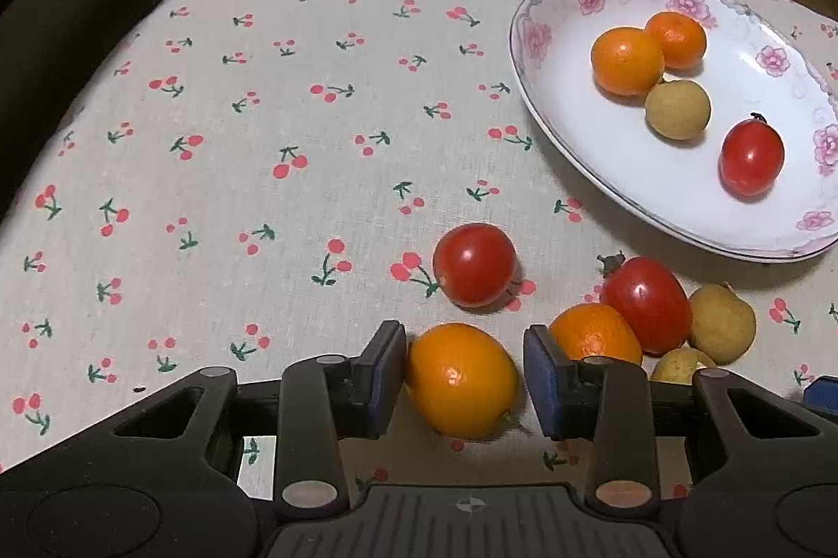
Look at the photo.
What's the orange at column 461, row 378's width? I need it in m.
The orange at column 461, row 378: about 0.032 metres.

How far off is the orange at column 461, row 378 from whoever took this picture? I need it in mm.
The orange at column 461, row 378 sits about 137 millimetres away.

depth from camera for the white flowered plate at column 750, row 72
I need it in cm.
27.4 centimetres or so.

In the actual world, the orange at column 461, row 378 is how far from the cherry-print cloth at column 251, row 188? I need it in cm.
approx 11.8 centimetres

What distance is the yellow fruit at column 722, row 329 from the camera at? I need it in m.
Roughly 0.176 metres.

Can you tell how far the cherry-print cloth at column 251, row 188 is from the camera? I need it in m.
Roughly 0.200 metres from the viewpoint.

